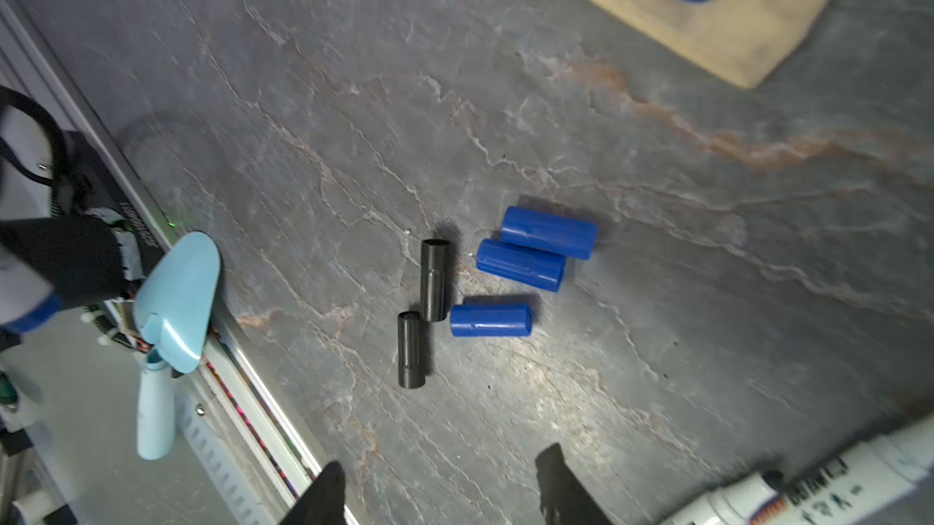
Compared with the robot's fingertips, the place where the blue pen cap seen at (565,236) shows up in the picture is higher.
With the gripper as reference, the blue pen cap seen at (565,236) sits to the right.
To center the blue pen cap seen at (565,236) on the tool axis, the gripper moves 4.6 cm to the right and 3.9 cm up.
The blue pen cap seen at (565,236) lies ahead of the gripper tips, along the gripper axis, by 6.3 cm.
